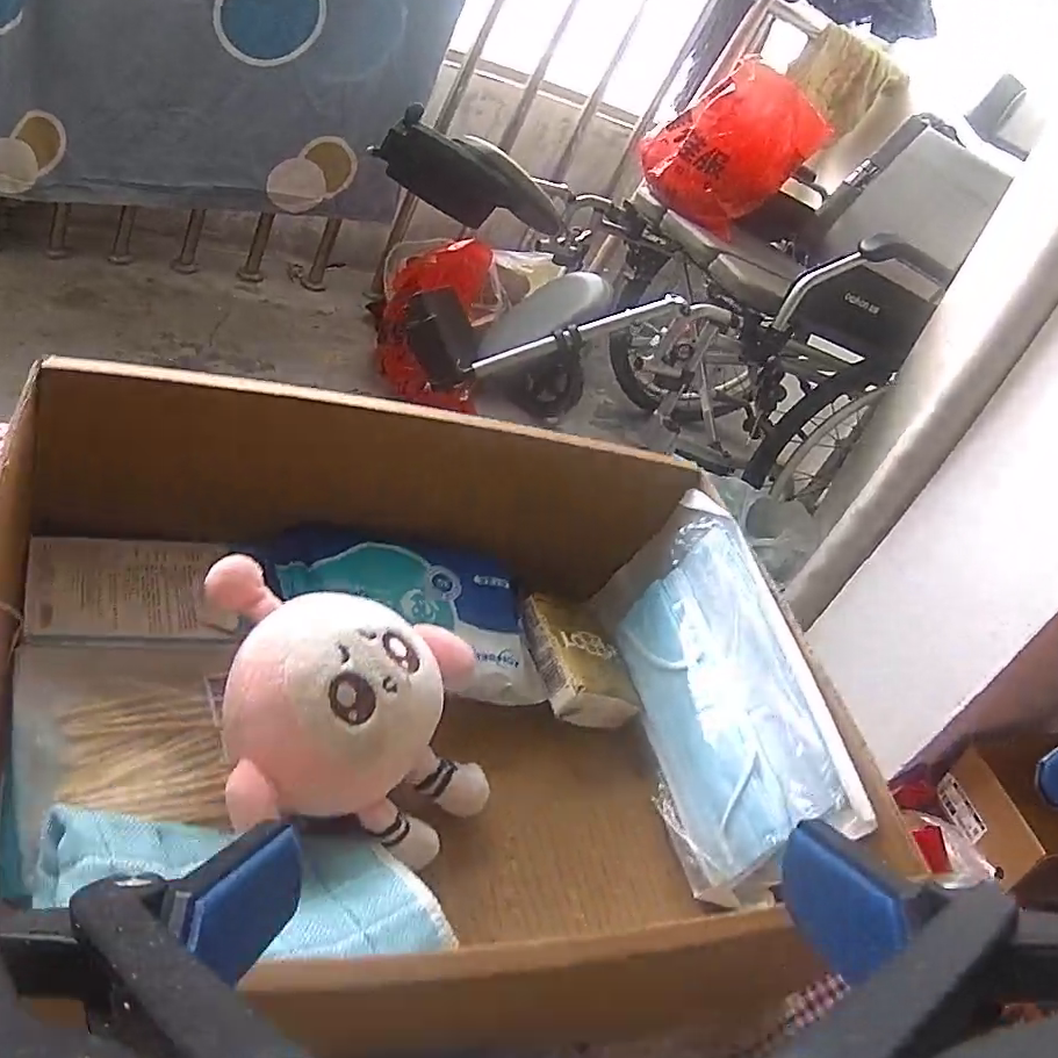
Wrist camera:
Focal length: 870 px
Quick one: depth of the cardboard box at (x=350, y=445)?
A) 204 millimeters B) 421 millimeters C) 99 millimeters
B) 421 millimeters
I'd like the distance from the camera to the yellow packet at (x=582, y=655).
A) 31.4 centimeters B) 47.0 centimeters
B) 47.0 centimeters
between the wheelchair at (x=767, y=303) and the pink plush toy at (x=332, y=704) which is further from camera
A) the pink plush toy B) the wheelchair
B) the wheelchair
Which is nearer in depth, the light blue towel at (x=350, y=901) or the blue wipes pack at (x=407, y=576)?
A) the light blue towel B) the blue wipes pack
A) the light blue towel
